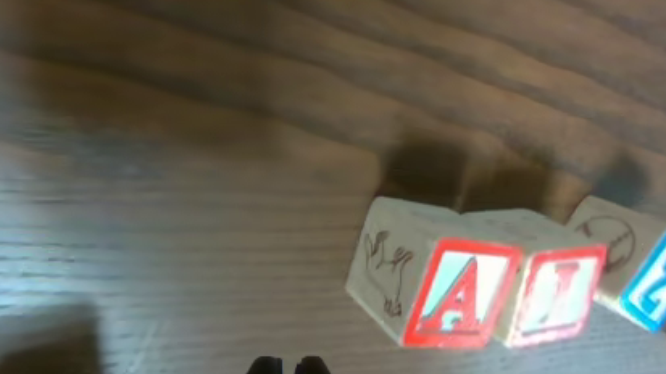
- Work out whether the surface at 553,47 or the surface at 342,29 is the more distant one.
= surface at 553,47
- I want the one farther from the camera, the surface at 399,313 or the surface at 68,118.
= surface at 399,313
- Find the depth of the surface at 231,52. I need it in cm.
= 11.9
- Does the surface at 263,163 fall at a range of less than 20 cm from the camera?
= yes
- So how far away from us is the surface at 399,216 in this picture (cm)?
= 13.9
